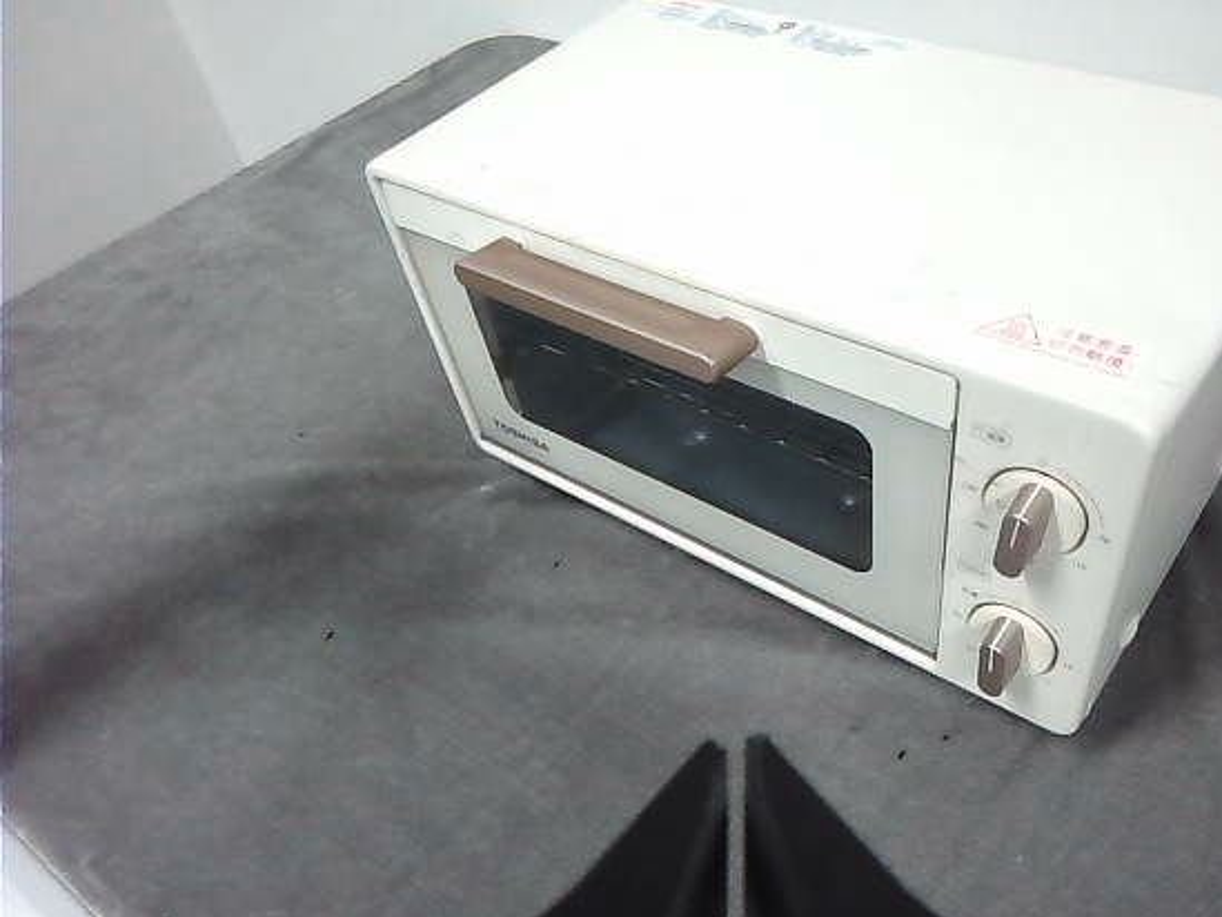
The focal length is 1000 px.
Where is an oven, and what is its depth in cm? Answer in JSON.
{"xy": [869, 334], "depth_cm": 34.1}
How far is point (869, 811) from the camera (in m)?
0.439
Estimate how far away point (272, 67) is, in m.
1.242
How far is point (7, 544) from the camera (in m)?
0.607
